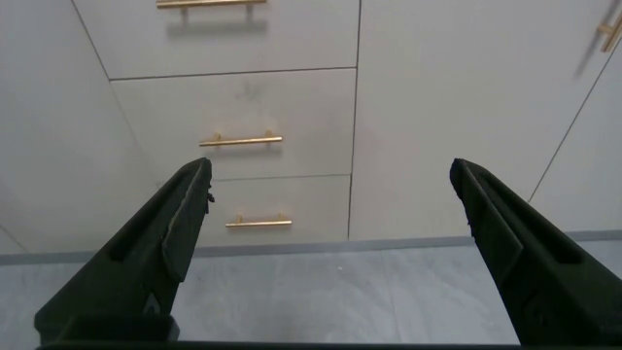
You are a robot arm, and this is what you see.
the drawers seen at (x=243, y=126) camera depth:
58.5 cm.
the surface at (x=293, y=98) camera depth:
54.8 cm.
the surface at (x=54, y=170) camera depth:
66.1 cm.
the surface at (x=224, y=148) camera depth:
61.8 cm.
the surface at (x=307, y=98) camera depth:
54.8 cm.
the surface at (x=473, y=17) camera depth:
46.7 cm.
